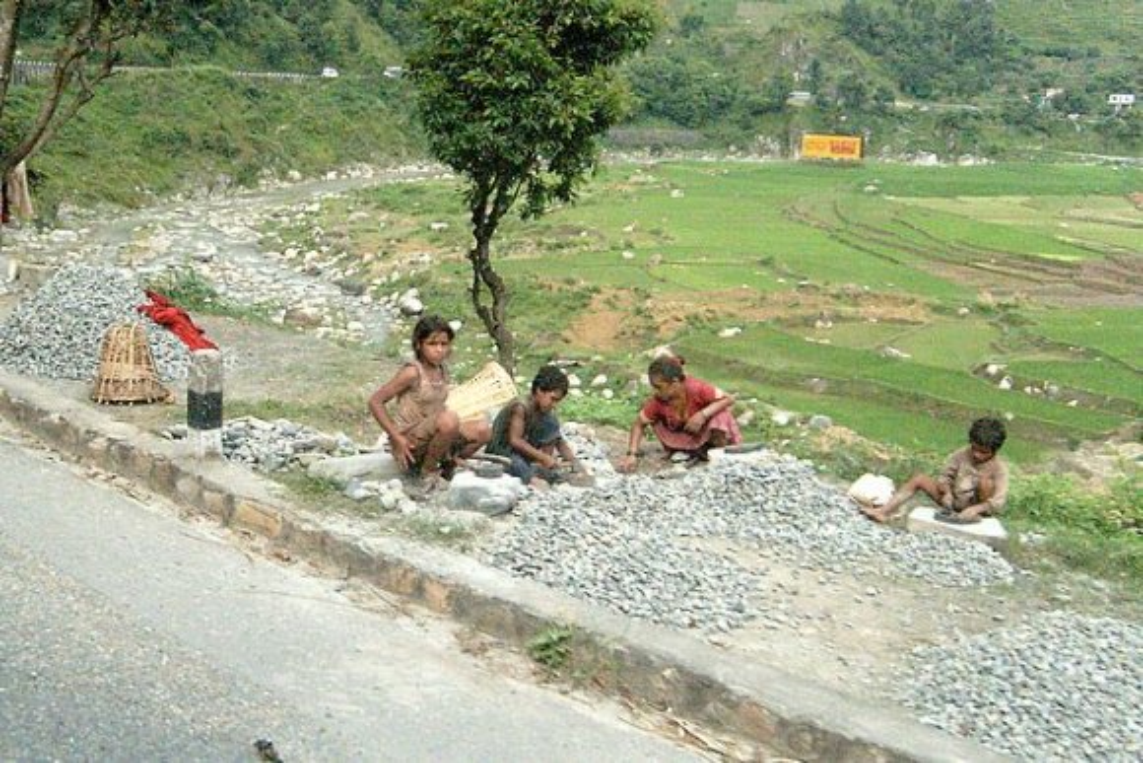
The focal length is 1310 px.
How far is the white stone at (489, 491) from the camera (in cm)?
666.4
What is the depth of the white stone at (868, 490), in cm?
748.4
